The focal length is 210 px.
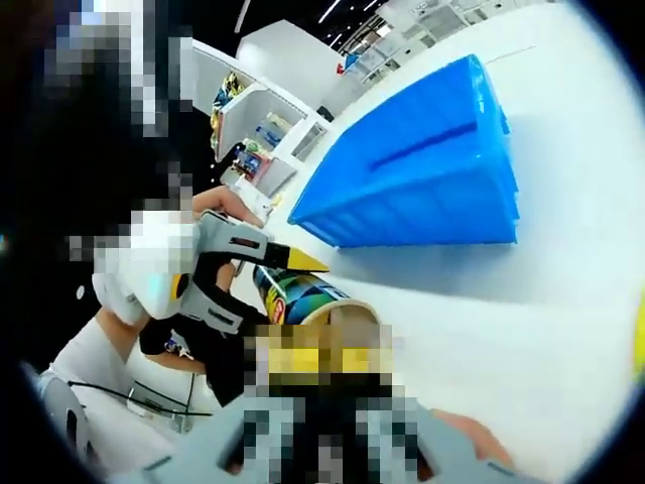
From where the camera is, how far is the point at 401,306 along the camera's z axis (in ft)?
0.493

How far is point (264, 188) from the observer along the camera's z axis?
1.338 metres

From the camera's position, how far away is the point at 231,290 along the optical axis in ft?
2.676

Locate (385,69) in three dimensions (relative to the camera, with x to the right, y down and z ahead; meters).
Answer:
(0.586, -1.952, 1.740)

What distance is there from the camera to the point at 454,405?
76 millimetres

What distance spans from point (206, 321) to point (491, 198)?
0.230 m

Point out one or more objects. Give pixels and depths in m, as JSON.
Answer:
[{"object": "blue box", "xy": [423, 182], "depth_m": 0.091}]

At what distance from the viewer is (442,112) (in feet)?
0.575

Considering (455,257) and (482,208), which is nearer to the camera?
(482,208)

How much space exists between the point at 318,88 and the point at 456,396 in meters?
2.787

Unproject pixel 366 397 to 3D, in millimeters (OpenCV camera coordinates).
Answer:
(12, 58, 63)

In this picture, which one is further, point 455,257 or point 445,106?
point 445,106

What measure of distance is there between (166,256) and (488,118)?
0.569 ft

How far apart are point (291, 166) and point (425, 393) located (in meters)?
1.028

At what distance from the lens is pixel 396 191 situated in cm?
10.8

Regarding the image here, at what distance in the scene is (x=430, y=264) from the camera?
0.148 m

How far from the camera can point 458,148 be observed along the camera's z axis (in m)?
0.175

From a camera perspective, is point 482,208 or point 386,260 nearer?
point 482,208
